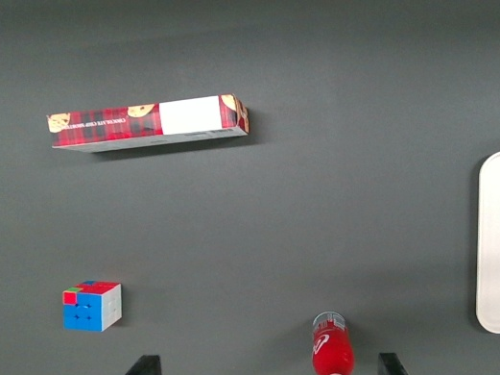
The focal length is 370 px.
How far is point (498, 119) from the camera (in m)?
0.516
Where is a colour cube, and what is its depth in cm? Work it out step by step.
Pixel: (91, 307)
Edges: (92, 281), (92, 331)
Span in the image = 331 − 281 = 50 px
Physical span ≈ 7.5 cm
Distance from the camera = focal length × physical span ÷ span in the image = 370 × 7.5 ÷ 50 = 55.5 cm
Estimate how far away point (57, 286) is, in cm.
56.6
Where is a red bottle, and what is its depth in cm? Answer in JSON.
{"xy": [332, 358], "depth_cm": 43.7}
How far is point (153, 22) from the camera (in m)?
0.512
